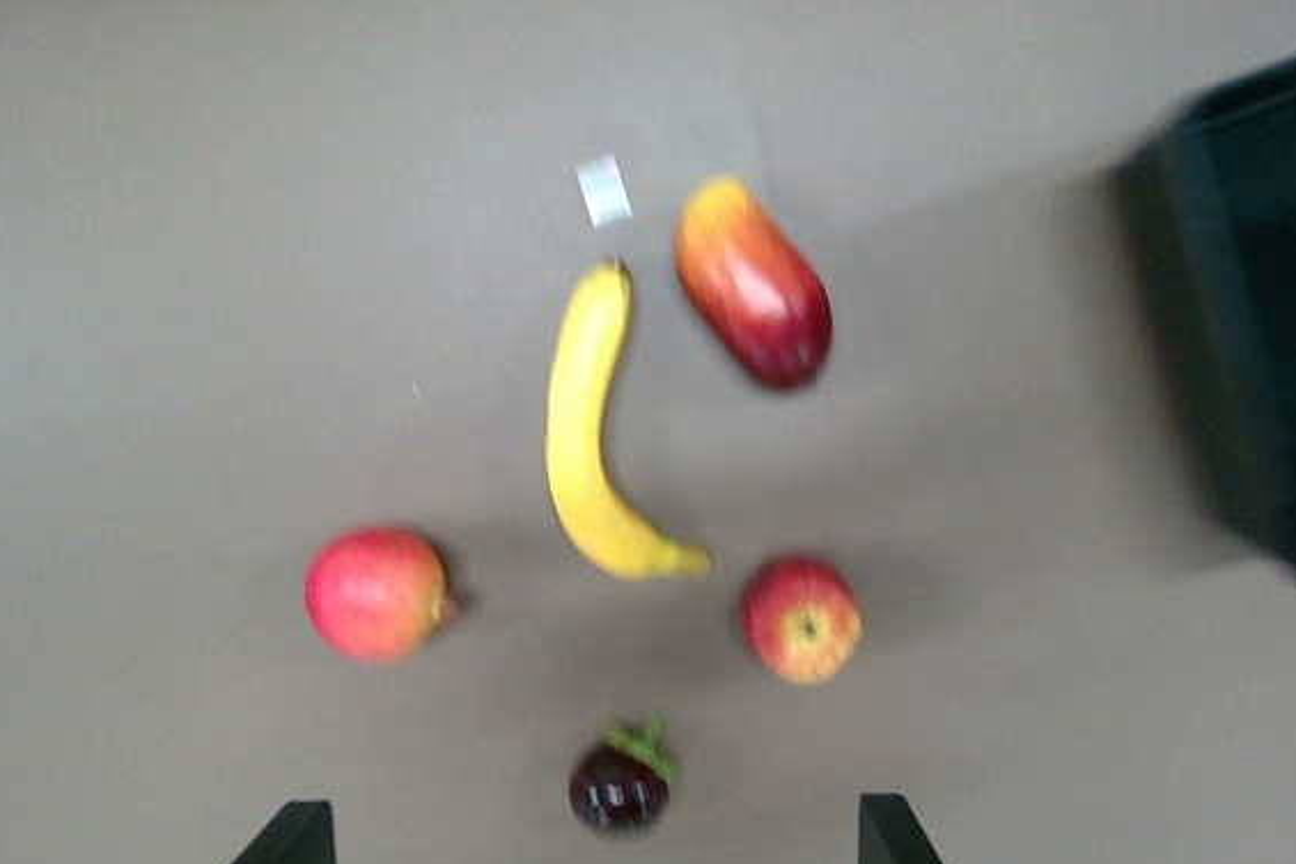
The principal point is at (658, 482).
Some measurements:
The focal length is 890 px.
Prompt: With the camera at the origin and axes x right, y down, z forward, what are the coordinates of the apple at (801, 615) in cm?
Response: (7.9, 7.4, 49.4)

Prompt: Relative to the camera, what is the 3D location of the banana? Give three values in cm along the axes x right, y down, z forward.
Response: (-3.3, 2.4, 51.6)

